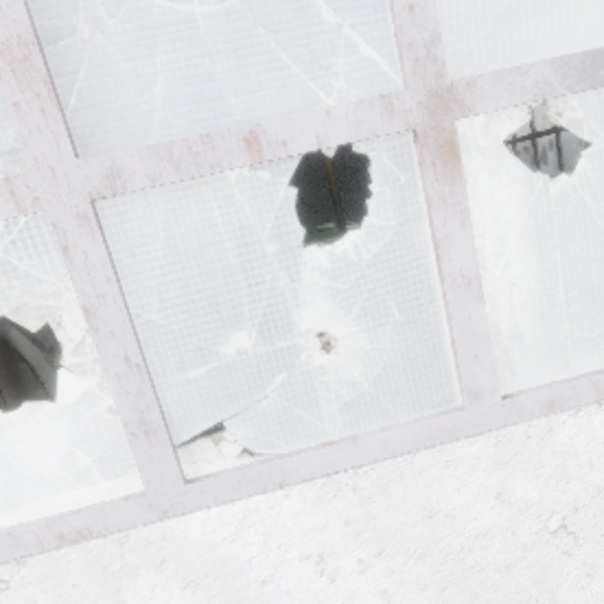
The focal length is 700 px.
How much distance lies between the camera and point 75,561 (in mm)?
2627

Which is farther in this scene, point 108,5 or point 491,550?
point 108,5

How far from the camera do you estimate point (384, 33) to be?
60.3 ft

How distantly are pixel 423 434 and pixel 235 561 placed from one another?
903mm

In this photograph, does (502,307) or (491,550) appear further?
(502,307)

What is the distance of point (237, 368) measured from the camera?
59.0 feet

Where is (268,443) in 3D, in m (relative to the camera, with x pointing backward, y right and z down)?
(-11.42, -0.52, 2.39)

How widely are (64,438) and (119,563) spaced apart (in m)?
6.98

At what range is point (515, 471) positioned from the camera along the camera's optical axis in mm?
2725

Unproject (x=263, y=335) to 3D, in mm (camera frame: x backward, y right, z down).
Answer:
(-20983, -1033, 1166)

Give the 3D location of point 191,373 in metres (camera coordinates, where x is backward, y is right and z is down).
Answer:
(-18.82, -2.83, 2.03)

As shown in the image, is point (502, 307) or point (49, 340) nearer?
point (49, 340)

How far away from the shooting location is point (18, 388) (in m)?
9.03

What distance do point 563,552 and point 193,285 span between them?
18411 mm

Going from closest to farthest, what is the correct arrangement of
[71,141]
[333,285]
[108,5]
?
[71,141], [333,285], [108,5]

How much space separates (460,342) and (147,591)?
1.57 m

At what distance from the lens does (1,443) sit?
908 centimetres

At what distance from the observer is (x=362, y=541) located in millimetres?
2707

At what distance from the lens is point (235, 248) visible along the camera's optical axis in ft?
67.8

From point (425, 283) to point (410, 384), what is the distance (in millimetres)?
8872

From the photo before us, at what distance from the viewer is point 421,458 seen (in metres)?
2.69

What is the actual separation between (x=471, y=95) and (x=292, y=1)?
12.0 m

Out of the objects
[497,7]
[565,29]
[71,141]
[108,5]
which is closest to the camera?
[71,141]
